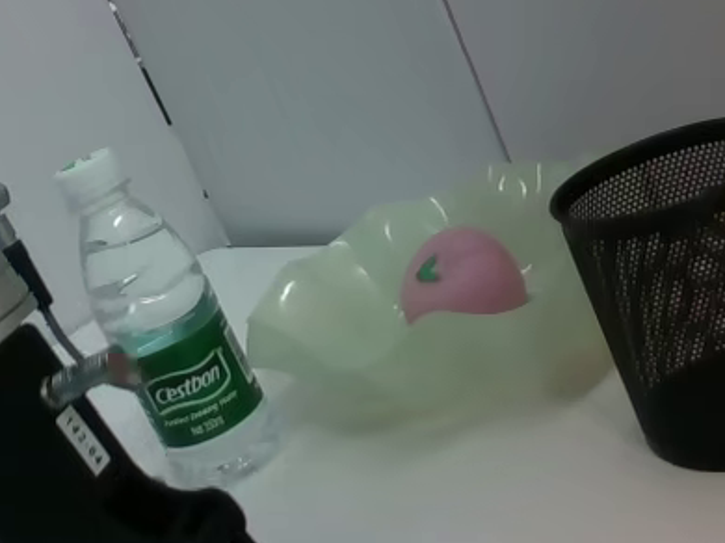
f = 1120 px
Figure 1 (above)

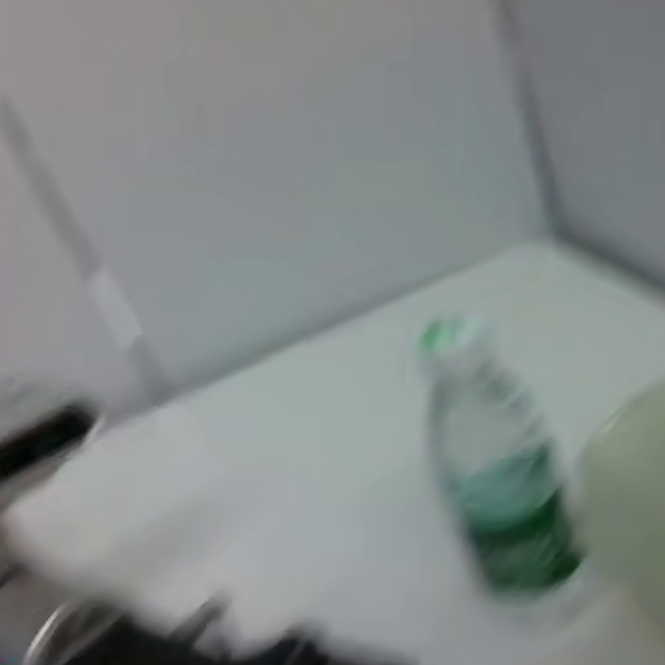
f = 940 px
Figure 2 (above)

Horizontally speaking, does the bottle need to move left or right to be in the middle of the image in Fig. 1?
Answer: right
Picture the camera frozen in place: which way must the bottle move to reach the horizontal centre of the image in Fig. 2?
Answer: left
